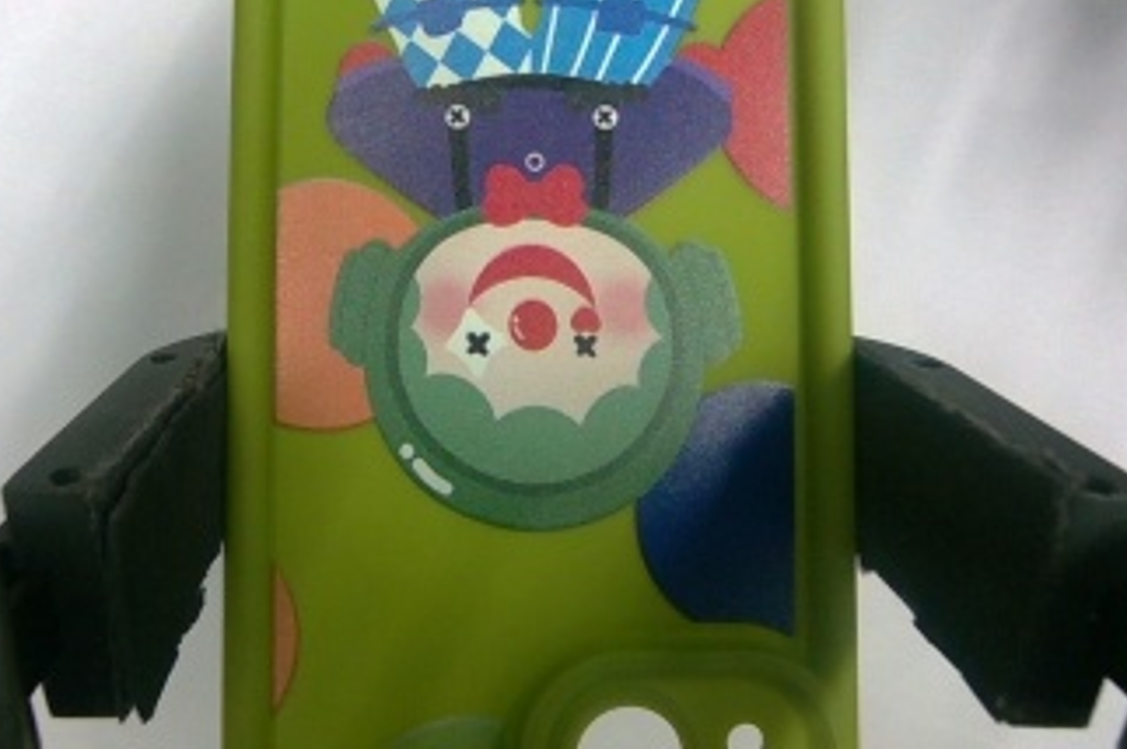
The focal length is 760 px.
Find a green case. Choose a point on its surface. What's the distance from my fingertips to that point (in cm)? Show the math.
Where the fingertips would meet: at (530, 379), depth ≈ 11.4 cm
Green case: at (540, 330), depth ≈ 8.2 cm
Ahead = object depth - fingertip depth = 8.2 - 11.4 = -3.2 cm
Right of the fingertips ≈ -0.1 cm
Down from the fingertips ≈ -0.7 cm
Total distance = √(ahead² + right² + down²) = √((-3.2)² + (-0.1)² + (-0.7)²) = 3.3 cm
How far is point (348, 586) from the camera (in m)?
0.082
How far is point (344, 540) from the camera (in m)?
0.082
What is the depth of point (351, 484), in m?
0.082
